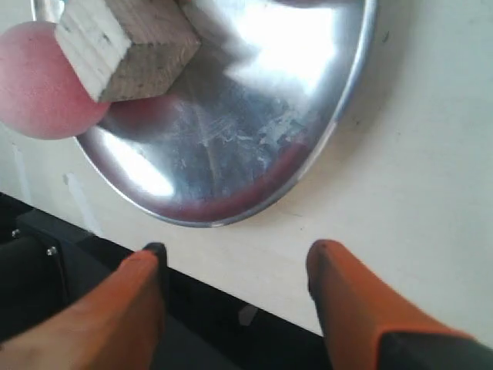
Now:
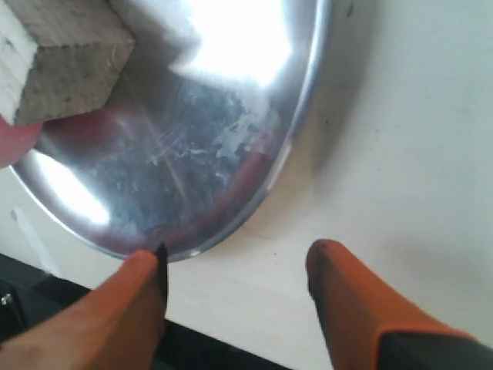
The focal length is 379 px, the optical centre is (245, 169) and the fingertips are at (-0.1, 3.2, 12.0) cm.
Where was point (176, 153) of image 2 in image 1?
[224, 138]
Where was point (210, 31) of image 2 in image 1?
[266, 42]
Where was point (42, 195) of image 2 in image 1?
[101, 163]
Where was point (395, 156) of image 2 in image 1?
[411, 155]
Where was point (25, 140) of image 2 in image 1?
[96, 115]
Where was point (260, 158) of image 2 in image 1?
[300, 148]
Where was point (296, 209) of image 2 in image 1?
[324, 192]
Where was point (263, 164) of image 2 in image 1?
[301, 152]
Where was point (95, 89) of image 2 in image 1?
[162, 79]
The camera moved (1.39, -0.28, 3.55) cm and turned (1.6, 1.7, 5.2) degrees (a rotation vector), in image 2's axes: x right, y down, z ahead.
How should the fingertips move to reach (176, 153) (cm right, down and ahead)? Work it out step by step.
In image 1: (224, 138)
Lens distortion: small
Without the rotation = (224, 138) rotated by (-1.6, -1.7, -5.2) degrees = (211, 151)
Parallax in x = 211 − 176 = 35 px
Pixels from centre = 211 − 245 = -34 px
Depth = (focal length × move right − pixels from centre × move ahead) ÷ parallax = (379 × 1.39 − (-34) × 3.55) ÷ 35 = (526.81 − (-120.7)) ÷ 35 = 647.51 ÷ 35 = 18.5 cm
Right of the camera = (x − centre x) × depth ÷ focal length = (176 − 245) × 18.5 ÷ 379 = -3.4 cm
Down from the camera = (y − centre y) × depth ÷ focal length = (153 − 169) × 18.5 ÷ 379 = -0.8 cm
From the fingertips = (right, down, depth) − fingertips = (-3.4, -0.8, 18.5) − (-0.1, 3.2, 12.0) = (-3.3, -4.0, 6.5) cm
Would the fingertips close on that exact spot? no
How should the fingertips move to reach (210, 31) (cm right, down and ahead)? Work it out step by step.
In image 1: (266, 42)
Lens distortion: small
Without the rotation = (266, 42) rotated by (-1.6, -1.7, -5.2) degrees = (244, 53)
Parallax in x = 244 − 210 = 34 px
Pixels from centre = 244 − 245 = -1 px
Depth = (focal length × move right − pixels from centre × move ahead) ÷ parallax = (379 × 1.39 − (-1) × 3.55) ÷ 34 = (526.81 − (-3.55)) ÷ 34 = 530.36 ÷ 34 = 15.6 cm
Right of the camera = (x − centre x) × depth ÷ focal length = (210 − 245) × 15.6 ÷ 379 = -1.4 cm
Down from the camera = (y − centre y) × depth ÷ focal length = (31 − 169) × 15.6 ÷ 379 = -5.7 cm
From the fingertips = (right, down, depth) − fingertips = (-1.4, -5.7, 15.6) − (-0.1, 3.2, 12.0) = (-1.3, -8.9, 3.6) cm
Would the fingertips close on that exact spot? no
